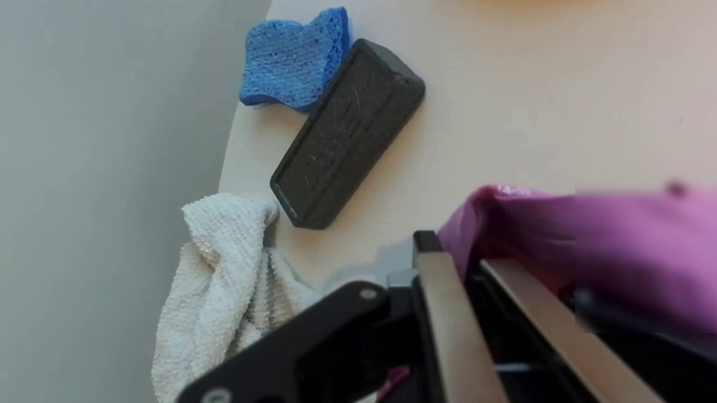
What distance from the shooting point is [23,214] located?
51.4cm

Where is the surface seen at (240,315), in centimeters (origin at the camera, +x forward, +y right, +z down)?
(32.7, -8.3, 8.0)

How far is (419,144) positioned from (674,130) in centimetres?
13.2

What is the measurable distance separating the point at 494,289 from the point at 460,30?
19.2 cm

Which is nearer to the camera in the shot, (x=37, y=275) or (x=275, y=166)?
(x=275, y=166)

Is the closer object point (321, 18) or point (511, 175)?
point (511, 175)

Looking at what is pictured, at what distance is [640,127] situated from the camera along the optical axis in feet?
0.668

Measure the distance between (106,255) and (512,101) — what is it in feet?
1.779

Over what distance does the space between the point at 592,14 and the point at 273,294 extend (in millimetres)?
275

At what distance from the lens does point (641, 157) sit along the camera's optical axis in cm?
20.2

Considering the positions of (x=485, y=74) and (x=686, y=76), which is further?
(x=485, y=74)

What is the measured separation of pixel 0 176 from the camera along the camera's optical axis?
488 millimetres

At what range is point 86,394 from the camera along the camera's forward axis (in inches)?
24.37

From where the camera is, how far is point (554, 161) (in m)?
0.228

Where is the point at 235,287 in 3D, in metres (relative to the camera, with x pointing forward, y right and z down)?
(0.326, -0.087, 0.061)

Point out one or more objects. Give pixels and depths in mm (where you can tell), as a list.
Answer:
- pink t-shirt [620,240]
- dark oblong block [346,139]: 288 mm
- nubbly white towel [210,297]: 323 mm

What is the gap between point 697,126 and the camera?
0.623 ft

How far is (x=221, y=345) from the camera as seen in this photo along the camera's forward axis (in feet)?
1.034
